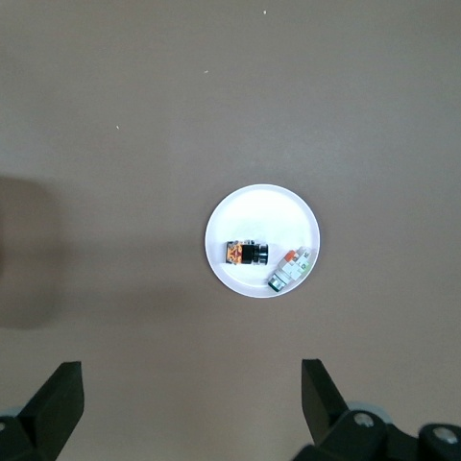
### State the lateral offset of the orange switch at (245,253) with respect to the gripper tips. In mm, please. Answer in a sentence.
It comes to 61 mm to the right.

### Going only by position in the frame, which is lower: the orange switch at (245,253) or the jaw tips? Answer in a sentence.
In the frame, the jaw tips appear lower than the orange switch at (245,253).

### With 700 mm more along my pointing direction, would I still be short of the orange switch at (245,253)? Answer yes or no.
No.

